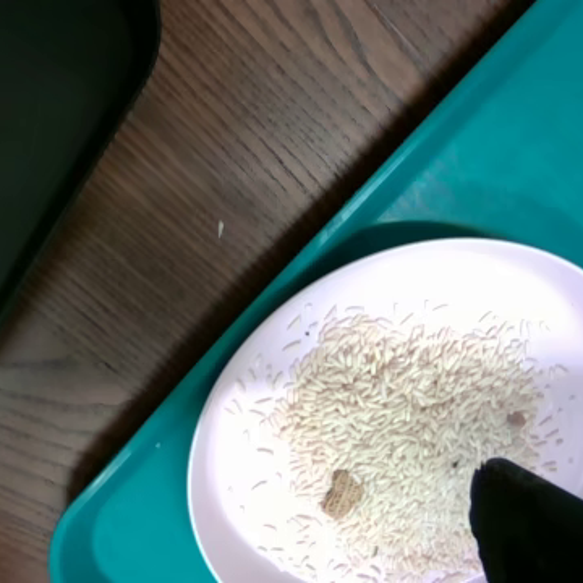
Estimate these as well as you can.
Say whether the white plate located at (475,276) is less than 0.095 metres from the pincer tips. Reply YES or NO.
=> NO
